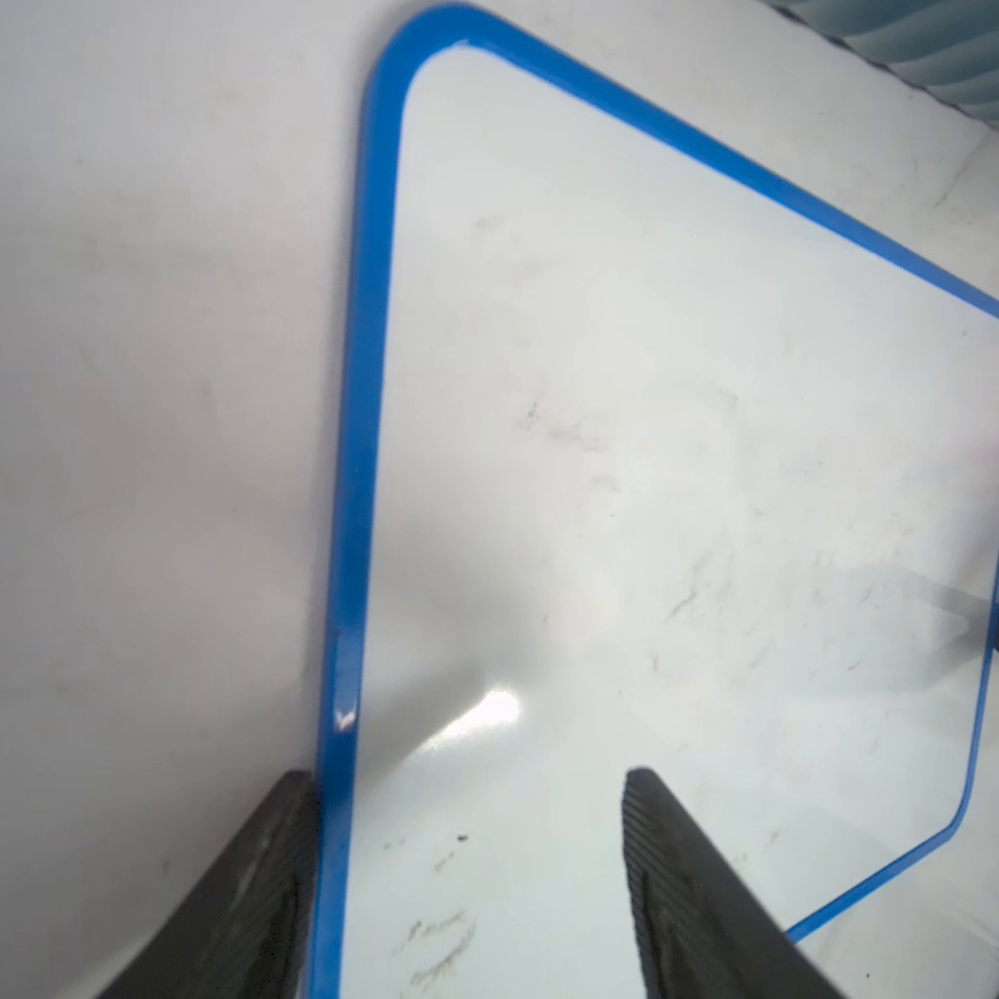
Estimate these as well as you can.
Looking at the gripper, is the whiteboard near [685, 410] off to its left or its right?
Right
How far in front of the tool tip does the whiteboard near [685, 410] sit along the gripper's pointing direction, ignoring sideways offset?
Roughly 2.5 inches
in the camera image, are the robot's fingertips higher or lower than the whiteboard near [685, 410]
Lower
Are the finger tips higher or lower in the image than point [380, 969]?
Higher
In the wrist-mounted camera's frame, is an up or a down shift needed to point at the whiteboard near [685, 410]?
Up
